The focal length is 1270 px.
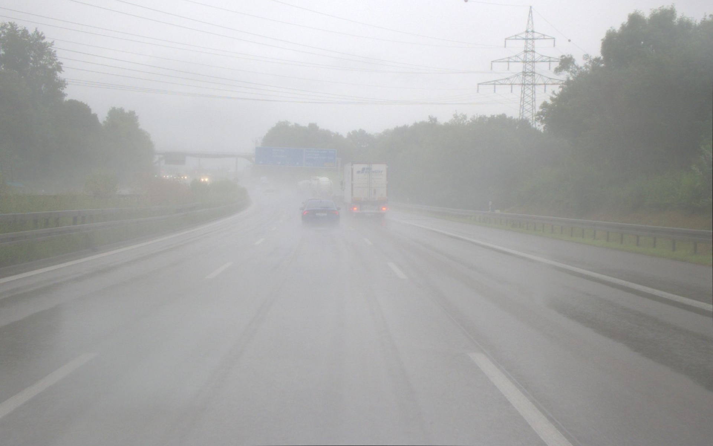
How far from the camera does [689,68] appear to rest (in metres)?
56.2

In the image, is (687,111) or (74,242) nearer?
(74,242)

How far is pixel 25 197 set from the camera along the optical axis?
35.3 metres

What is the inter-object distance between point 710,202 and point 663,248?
9.86m

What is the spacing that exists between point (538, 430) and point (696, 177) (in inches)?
1715

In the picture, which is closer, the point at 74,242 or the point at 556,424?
the point at 556,424

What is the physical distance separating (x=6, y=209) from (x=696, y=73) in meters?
35.3

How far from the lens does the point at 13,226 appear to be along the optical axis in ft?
92.2

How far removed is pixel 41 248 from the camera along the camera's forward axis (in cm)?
2978

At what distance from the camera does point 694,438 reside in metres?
8.14

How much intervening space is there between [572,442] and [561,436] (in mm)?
230

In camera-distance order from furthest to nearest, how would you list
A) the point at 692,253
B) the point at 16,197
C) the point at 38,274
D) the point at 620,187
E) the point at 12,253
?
the point at 620,187 > the point at 16,197 > the point at 692,253 > the point at 12,253 > the point at 38,274

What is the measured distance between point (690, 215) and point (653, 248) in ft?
46.3

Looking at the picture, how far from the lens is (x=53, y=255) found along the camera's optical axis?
30.7m

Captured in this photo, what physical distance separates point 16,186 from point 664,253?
18.1m

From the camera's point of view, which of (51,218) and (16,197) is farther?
(16,197)

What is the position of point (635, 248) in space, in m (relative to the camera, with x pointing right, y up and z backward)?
(8.24, -0.87, -37.25)

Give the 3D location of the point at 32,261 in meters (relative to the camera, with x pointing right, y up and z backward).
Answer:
(-7.19, -0.96, -28.41)

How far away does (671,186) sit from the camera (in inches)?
2072

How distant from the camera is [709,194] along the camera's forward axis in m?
47.9

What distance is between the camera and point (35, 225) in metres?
30.3

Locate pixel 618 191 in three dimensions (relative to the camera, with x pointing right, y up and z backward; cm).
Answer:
(1335, 135, -6439)

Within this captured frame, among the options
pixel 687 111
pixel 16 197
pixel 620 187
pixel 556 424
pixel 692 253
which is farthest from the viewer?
pixel 620 187
